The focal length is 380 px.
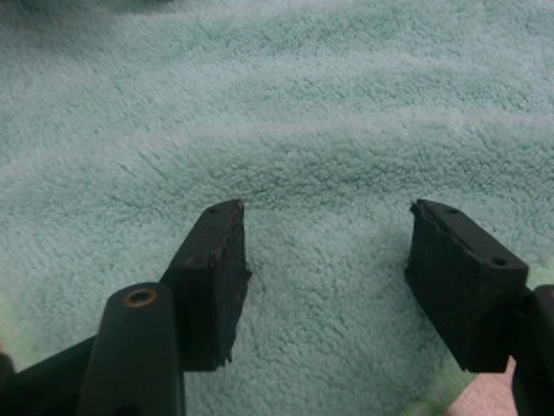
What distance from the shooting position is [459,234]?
75 mm

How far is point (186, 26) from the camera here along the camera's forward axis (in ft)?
0.555

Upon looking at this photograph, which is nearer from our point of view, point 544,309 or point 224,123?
point 544,309

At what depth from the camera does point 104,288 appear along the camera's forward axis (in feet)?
0.317

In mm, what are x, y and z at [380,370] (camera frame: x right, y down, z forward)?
(22, 35, 80)

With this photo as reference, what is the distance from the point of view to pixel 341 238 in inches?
3.87

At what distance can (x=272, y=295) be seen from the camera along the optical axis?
91mm

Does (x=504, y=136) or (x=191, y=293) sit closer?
(x=191, y=293)

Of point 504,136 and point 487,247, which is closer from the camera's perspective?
point 487,247

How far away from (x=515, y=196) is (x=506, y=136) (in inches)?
0.78

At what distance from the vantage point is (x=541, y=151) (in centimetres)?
10.6

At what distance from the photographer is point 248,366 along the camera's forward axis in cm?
8.4

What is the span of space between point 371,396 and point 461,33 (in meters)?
0.151

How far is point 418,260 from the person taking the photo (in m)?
0.088

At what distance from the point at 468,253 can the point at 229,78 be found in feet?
0.377

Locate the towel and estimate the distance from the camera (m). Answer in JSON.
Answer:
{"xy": [293, 104], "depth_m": 0.136}

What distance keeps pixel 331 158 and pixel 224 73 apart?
0.069m

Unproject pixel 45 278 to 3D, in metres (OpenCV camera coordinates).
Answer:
(-0.059, 0.018, 0.099)
